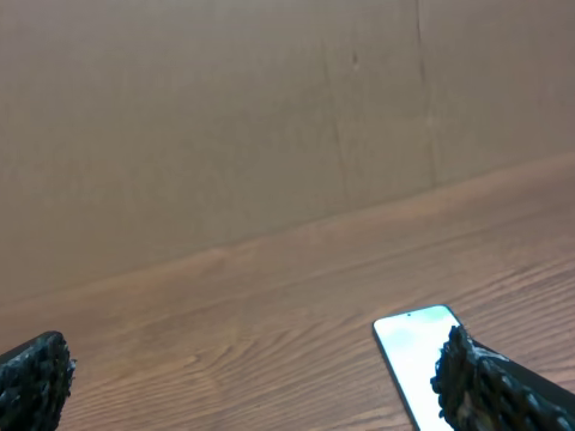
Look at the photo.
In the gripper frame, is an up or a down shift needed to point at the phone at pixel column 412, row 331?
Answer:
down
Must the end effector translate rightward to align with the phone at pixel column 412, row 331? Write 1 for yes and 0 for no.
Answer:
1
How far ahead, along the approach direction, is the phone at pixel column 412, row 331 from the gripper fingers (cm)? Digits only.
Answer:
20.7
